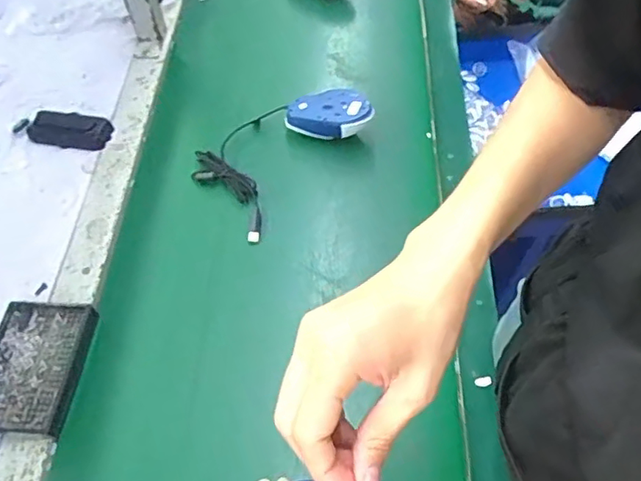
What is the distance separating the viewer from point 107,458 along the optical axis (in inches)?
22.05

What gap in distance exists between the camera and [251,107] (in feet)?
3.694

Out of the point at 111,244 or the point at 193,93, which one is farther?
the point at 193,93

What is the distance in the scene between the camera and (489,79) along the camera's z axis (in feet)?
3.564

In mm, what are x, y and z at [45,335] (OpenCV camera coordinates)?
(-287, 99, 603)

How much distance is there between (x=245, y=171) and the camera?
28.52 inches

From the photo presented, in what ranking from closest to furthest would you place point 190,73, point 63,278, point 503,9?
point 63,278, point 190,73, point 503,9

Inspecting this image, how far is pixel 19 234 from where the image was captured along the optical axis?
70.1cm

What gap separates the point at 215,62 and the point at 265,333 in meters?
0.573

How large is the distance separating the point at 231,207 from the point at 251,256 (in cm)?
7.5

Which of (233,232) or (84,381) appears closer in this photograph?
(84,381)

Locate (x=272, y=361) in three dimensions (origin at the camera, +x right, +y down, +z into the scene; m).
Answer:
(-0.052, 0.133, 0.619)

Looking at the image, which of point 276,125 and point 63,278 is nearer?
point 63,278

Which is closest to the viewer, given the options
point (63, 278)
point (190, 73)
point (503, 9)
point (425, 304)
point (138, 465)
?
point (425, 304)

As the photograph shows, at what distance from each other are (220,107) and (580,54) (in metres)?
0.837

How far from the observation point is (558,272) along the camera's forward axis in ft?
1.423

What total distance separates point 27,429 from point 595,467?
1.643 ft

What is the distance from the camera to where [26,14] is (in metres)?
0.874

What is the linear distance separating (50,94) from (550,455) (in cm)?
79.4

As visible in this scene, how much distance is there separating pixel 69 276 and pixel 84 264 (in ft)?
0.068

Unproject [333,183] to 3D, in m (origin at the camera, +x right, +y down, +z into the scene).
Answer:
(0.017, -0.075, 0.741)

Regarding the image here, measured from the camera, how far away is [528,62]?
3.303ft

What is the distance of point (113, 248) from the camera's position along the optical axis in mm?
677
